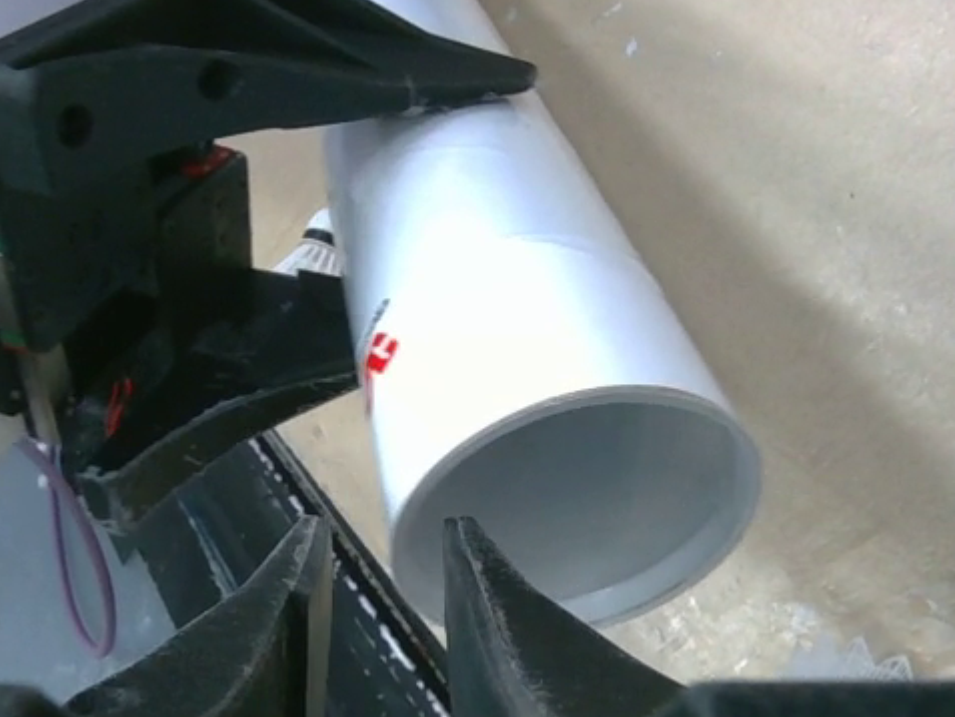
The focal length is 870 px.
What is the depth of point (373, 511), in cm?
39.0
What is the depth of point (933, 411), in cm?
23.8
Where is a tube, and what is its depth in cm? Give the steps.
Position in the image: (477, 367)
Edge pixels: (366, 393), (687, 336)
Apparent size = sqrt((687 - 366)^2 + (393 - 336)^2) = 326 px
Physical size ≈ 5.8 cm
Depth = focal length * physical size / apparent size = 870 * 5.8 / 326 = 15.5 cm
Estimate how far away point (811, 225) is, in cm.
27.1
